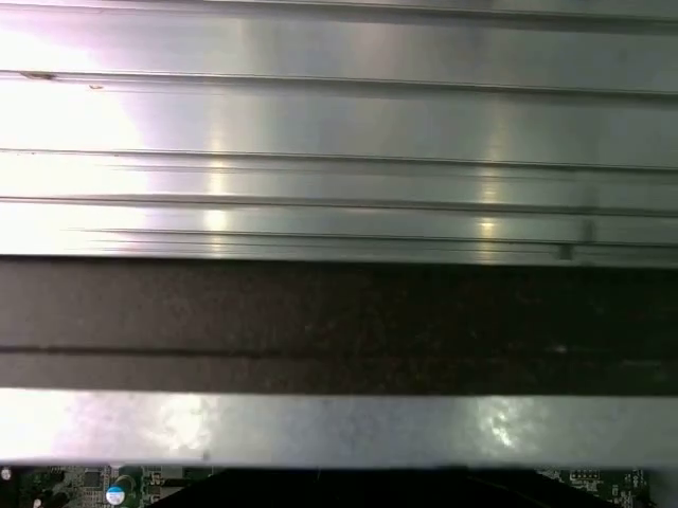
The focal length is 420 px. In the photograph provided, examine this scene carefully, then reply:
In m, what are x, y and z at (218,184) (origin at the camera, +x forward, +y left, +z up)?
(0.222, 0.064, 0.040)

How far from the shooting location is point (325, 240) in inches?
9.00

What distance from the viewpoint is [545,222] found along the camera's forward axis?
0.226m

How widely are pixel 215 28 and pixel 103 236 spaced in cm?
12.4

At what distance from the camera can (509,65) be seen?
0.702ft

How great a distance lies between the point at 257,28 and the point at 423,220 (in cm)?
13.0

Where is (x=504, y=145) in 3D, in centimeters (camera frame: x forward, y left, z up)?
(21.9, -8.7, 6.0)

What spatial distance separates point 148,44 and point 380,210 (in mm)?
145

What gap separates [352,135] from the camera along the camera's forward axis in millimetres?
217

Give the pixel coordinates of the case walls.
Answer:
[340,318]

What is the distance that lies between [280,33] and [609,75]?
0.171 m

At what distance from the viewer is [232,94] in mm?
214

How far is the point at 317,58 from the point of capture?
212mm

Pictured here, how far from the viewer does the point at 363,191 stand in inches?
8.79

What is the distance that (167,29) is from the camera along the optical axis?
209 millimetres
